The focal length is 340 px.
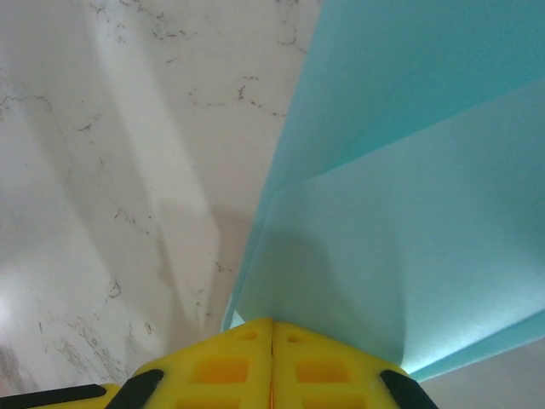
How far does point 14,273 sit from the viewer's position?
235 mm

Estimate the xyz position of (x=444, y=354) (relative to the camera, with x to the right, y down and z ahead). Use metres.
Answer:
(0.035, 0.030, 0.067)

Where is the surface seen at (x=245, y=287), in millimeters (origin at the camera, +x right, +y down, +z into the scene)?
(-8, 23, 97)

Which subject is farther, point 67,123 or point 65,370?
point 65,370

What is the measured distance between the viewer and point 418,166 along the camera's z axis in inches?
2.58

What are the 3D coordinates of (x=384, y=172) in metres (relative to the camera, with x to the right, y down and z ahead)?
(0.023, -0.007, 0.069)

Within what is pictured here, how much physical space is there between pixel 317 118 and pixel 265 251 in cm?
3.8

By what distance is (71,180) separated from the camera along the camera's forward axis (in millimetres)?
155

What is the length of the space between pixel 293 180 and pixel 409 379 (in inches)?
1.90

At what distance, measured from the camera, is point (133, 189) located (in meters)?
0.12

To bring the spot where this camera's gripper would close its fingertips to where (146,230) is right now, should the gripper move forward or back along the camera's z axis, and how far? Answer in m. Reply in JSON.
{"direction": "forward", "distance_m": 0.031}

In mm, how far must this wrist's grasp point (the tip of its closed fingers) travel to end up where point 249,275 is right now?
18

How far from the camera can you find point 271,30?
0.259ft

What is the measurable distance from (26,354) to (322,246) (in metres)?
0.28

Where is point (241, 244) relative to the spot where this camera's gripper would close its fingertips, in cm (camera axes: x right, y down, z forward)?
(-0.9, -2.5, 0.3)

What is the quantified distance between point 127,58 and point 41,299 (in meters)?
0.17

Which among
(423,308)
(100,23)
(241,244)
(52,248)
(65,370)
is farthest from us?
(65,370)

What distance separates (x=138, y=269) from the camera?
132 millimetres

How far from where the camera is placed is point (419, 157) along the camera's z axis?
65 millimetres

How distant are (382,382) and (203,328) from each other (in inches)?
2.72

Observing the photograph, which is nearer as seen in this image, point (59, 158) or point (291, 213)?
point (291, 213)

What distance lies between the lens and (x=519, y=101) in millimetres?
55

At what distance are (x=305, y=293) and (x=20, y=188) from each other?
0.20 meters

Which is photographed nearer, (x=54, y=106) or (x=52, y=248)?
(x=54, y=106)

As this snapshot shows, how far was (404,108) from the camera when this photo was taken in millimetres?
66

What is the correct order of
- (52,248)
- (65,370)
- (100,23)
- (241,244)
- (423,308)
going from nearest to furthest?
(423,308) < (241,244) < (100,23) < (52,248) < (65,370)

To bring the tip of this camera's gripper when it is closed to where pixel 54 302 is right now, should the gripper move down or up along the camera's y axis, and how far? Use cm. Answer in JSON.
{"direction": "down", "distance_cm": 2.0}
